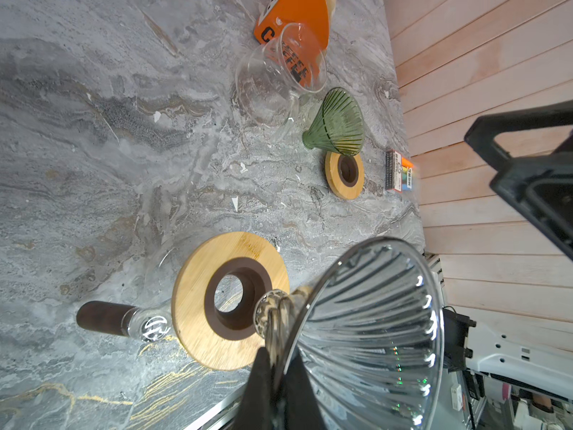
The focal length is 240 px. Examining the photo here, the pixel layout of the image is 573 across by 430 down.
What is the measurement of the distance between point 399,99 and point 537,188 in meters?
0.625

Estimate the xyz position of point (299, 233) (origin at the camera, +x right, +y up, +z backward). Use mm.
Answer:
(20, -29, -397)

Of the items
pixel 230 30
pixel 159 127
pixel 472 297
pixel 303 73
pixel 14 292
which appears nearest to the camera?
pixel 14 292

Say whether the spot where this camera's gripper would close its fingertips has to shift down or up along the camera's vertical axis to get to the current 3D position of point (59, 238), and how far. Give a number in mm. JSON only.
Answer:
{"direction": "up", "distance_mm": 33}

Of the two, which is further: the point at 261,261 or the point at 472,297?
the point at 472,297

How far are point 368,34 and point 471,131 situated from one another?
56.3 cm

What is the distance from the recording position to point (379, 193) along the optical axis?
55.8cm

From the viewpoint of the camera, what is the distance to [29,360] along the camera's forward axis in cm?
19.4

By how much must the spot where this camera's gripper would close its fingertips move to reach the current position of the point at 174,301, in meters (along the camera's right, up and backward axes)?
(-0.073, -0.003, -0.069)

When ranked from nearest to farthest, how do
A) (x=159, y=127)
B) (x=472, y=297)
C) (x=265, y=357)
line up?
(x=265, y=357)
(x=159, y=127)
(x=472, y=297)

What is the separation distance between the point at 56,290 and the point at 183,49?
286 mm

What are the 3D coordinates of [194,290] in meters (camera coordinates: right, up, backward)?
(-0.066, -0.051, -0.169)

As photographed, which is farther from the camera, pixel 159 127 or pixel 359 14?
pixel 359 14

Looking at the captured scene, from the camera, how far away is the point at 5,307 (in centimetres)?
18.8

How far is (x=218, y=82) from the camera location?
32.9 centimetres

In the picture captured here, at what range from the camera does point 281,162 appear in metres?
0.387

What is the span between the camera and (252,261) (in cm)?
20.1

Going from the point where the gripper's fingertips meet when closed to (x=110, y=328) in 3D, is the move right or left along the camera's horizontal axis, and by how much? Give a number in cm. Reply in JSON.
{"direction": "left", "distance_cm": 12.6}

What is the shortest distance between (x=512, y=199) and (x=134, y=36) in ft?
1.201

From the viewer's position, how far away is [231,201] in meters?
0.326

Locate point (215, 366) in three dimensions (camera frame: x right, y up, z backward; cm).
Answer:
(-5.3, -10.6, -17.5)

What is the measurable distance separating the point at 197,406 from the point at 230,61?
421 millimetres

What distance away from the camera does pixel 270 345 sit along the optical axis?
90 mm

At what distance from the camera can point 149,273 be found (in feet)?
0.844

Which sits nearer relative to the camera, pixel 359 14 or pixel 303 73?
pixel 303 73

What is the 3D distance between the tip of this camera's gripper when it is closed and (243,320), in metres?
0.117

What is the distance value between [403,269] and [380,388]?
2.76 inches
